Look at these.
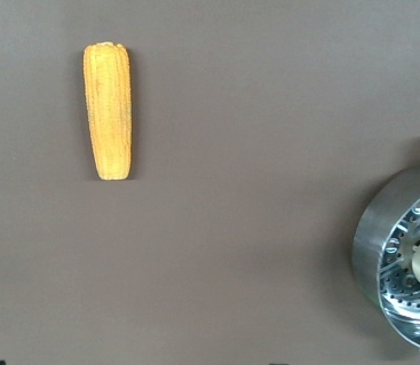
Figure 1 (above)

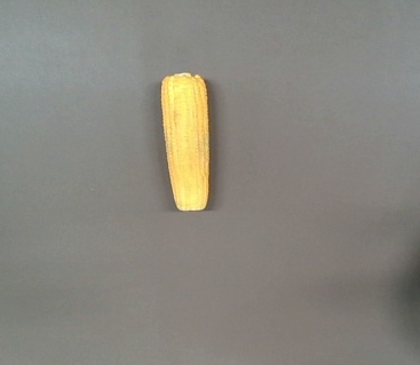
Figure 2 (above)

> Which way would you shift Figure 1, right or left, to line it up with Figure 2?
right
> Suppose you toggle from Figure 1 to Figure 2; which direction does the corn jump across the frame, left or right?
right
